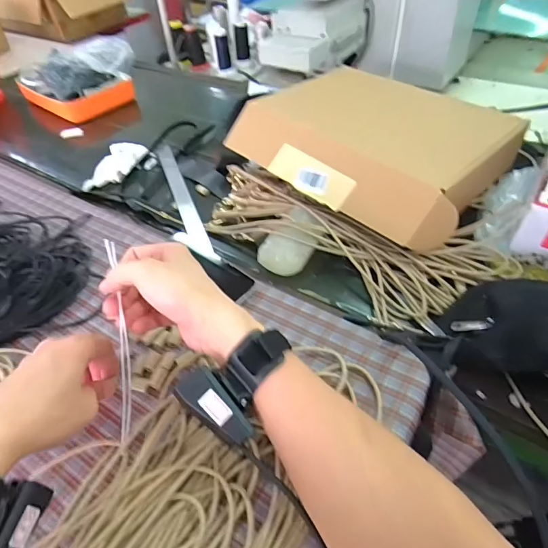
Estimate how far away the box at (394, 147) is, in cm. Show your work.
Opposite edges: (242, 110), (458, 225)
Real span ≈ 37.9 cm
Apparent span = √((458 - 242)² + (225 - 110)²) = 245 px
Focal length ≈ 410 px
Distance = focal length × real span / apparent span = 410 × 37.9 / 245 = 63.4 cm
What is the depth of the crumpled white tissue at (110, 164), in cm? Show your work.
Opposite edges: (132, 143), (89, 191)
Real span ≈ 12.4 cm
Apparent span = √((132 - 89)² + (191 - 143)²) = 64 px
Distance = focal length × real span / apparent span = 410 × 12.4 / 64 = 79.4 cm
